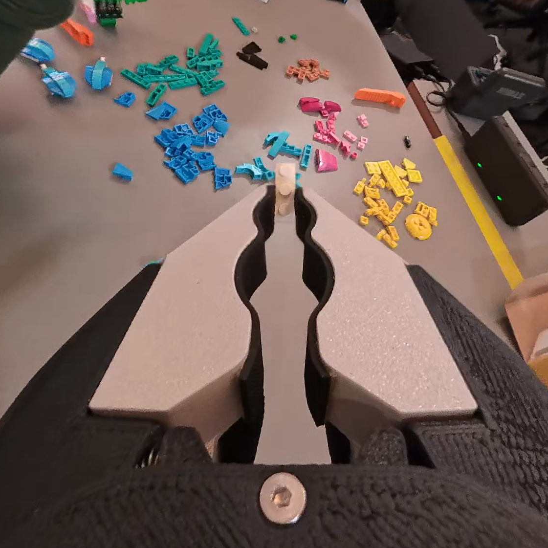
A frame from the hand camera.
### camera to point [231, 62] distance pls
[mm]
~452 millimeters

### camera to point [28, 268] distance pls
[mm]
~305 millimeters

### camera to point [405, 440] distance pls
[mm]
~64 millimeters

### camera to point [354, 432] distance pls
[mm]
~78 millimeters

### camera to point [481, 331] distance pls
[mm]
~79 millimeters

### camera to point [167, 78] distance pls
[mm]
~411 millimeters

